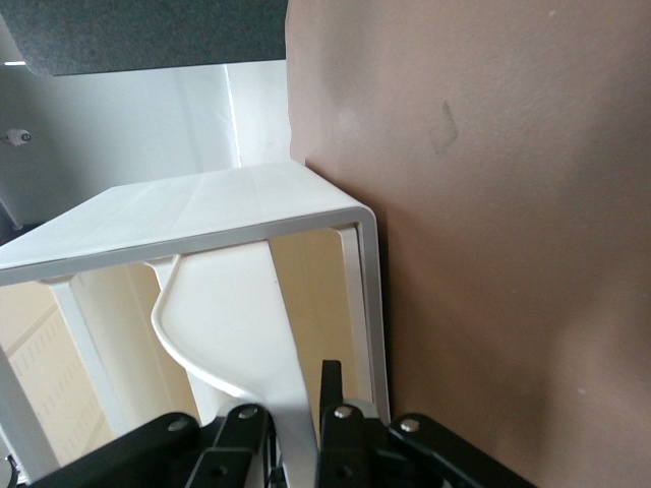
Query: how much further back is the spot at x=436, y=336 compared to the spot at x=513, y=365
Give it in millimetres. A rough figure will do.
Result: 71 millimeters
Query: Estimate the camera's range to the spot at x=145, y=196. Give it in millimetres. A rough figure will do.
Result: 437 millimeters
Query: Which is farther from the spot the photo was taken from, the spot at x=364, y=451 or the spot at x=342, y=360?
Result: the spot at x=342, y=360
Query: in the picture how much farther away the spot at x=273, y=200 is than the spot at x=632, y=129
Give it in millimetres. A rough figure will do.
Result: 234 millimeters
